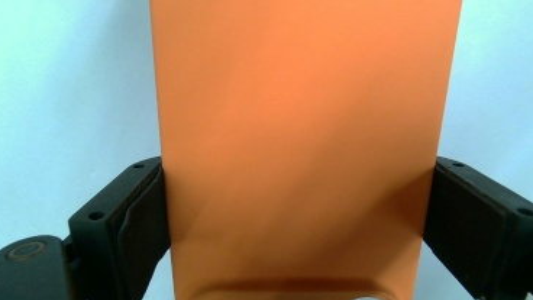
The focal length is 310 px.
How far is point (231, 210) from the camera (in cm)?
8.3
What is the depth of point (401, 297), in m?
0.091
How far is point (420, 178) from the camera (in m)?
0.082
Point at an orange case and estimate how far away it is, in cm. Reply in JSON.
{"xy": [301, 81], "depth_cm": 7.5}
